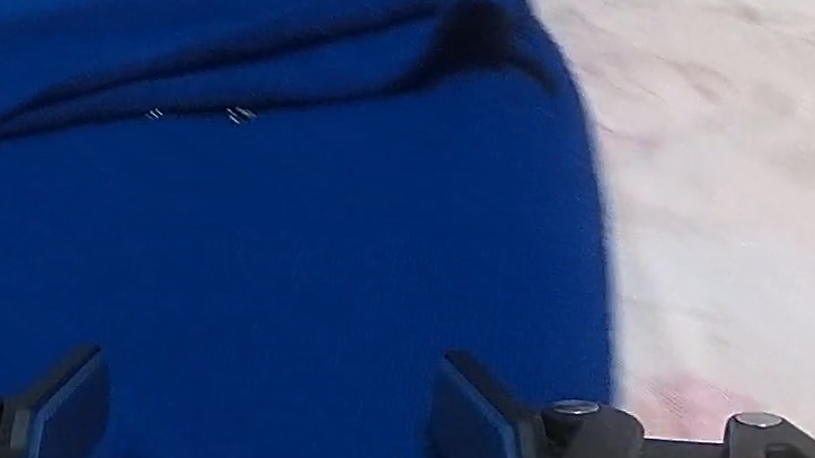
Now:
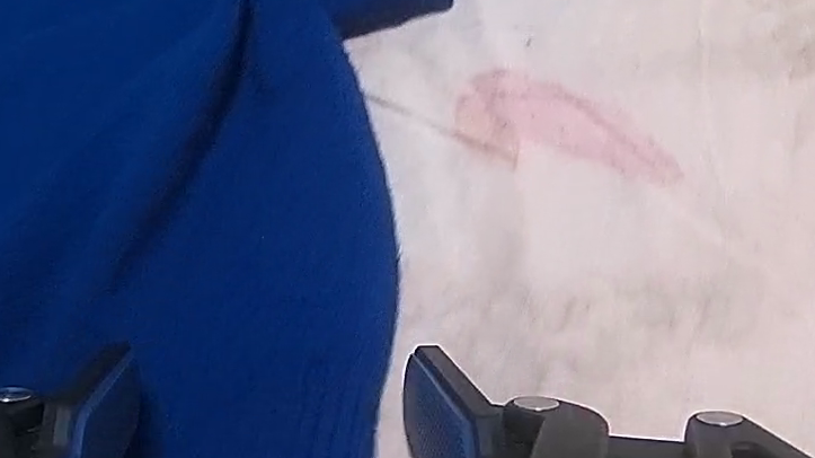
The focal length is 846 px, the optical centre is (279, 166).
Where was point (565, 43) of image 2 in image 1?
[754, 338]
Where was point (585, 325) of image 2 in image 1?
out of view
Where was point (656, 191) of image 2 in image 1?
out of view
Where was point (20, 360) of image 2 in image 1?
out of view
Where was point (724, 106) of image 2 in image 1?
out of view
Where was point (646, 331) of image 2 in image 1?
out of view
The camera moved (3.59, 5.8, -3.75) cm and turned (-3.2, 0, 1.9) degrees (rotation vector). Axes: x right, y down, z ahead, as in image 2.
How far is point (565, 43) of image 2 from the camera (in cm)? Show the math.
In image 1: (754, 338)
Lens distortion: too large to triangulate
Depth by eye ≈ 20.8 cm
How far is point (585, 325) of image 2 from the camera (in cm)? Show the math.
In image 1: out of view, so can't triangulate
Depth by eye ≈ 15.5 cm
